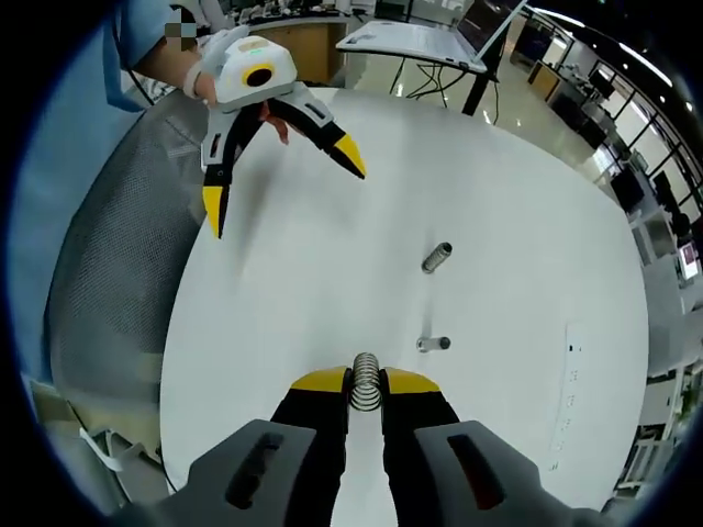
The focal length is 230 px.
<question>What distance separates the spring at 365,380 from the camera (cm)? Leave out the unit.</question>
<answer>10.6</answer>
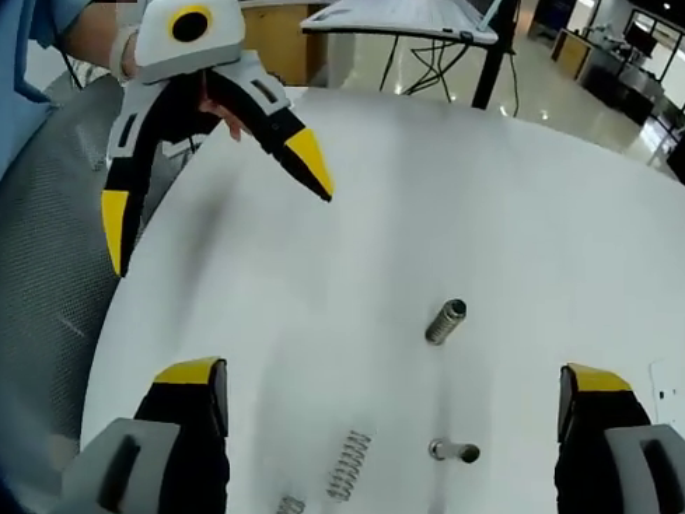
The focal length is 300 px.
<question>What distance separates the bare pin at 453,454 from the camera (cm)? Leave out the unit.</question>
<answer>12.8</answer>
